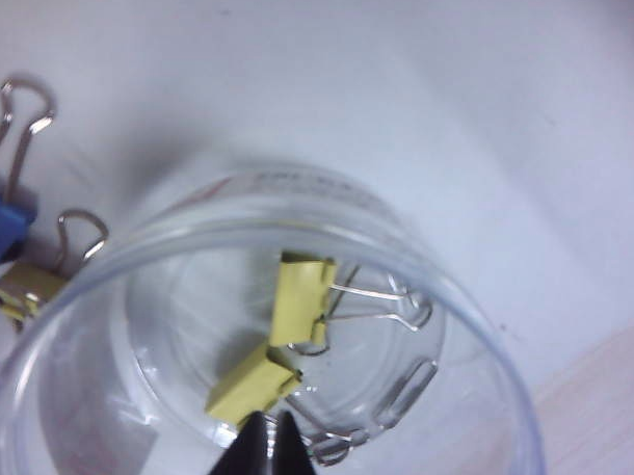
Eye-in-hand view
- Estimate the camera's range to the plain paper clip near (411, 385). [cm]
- Its depth is about 14.9 cm.
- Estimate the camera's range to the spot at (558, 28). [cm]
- Its depth is about 11.9 cm.
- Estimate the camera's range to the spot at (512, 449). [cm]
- Its depth is about 15.4 cm.
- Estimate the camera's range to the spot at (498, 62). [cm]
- Its depth is about 12.1 cm.
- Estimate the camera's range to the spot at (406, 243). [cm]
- Its depth is about 13.5 cm.
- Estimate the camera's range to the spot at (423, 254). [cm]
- Its depth is about 13.6 cm.
